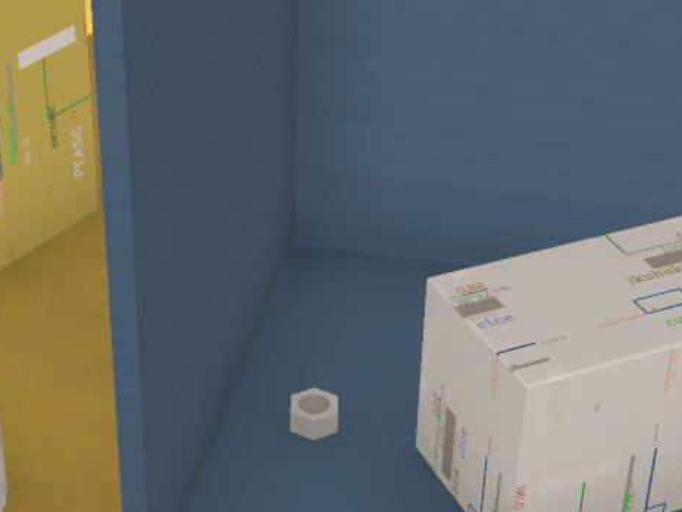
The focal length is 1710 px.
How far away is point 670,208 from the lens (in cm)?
63.7

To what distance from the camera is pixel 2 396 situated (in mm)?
602

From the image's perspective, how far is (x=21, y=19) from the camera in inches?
24.84

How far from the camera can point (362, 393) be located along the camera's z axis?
597 millimetres

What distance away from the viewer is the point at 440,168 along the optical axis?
647mm

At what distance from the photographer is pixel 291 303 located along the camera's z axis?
64.2cm

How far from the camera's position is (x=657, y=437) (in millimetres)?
525

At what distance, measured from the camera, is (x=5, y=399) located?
0.601 metres
